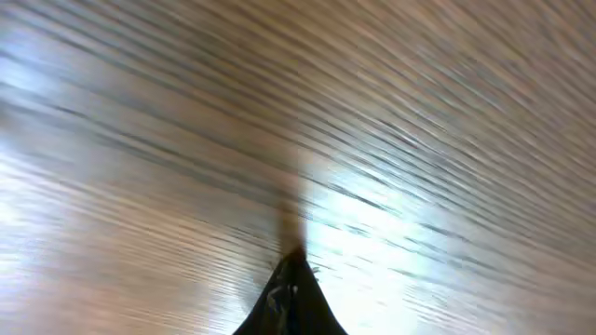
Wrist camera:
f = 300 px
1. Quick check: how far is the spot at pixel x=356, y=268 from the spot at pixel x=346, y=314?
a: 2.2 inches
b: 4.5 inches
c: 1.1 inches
c
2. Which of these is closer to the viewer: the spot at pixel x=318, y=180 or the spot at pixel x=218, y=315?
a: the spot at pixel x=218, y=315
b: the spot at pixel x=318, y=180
b
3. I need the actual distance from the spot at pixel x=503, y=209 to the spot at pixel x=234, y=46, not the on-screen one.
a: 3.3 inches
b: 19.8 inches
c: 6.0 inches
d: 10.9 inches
a
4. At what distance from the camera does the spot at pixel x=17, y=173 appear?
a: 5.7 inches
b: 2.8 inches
b
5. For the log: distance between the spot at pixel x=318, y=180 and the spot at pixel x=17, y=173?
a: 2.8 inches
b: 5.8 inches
a
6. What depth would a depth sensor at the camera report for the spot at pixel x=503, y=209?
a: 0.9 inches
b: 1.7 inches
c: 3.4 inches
c
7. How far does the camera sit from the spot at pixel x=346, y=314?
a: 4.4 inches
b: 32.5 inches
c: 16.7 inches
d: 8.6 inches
a
